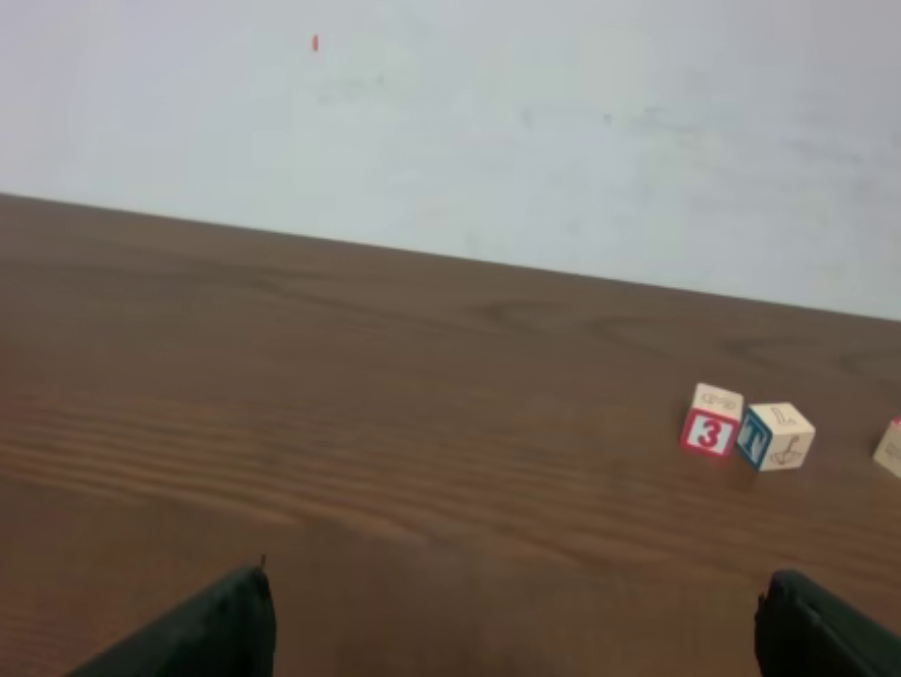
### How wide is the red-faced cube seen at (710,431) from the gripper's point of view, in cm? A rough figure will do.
3 centimeters

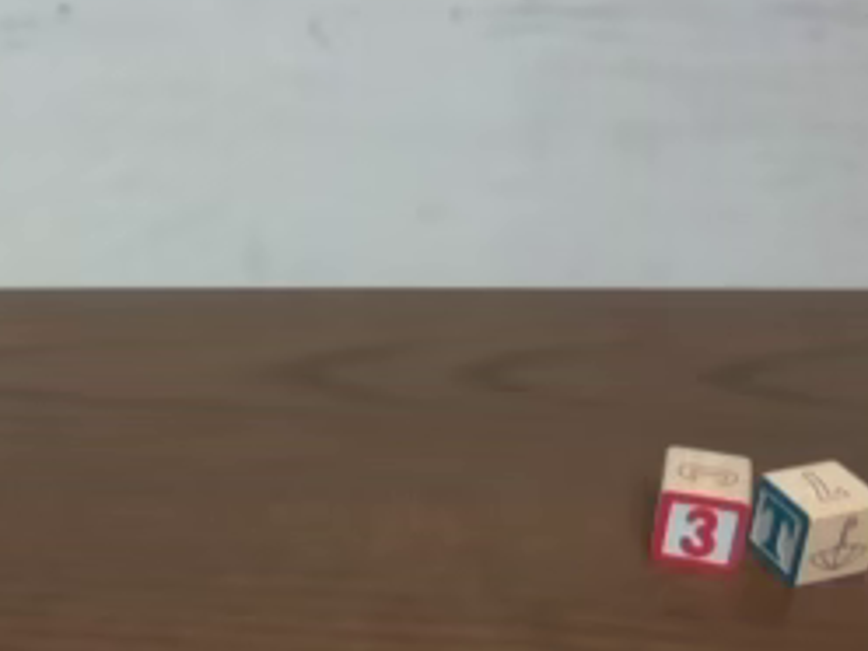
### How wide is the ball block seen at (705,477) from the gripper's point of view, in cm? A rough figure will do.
3 centimeters

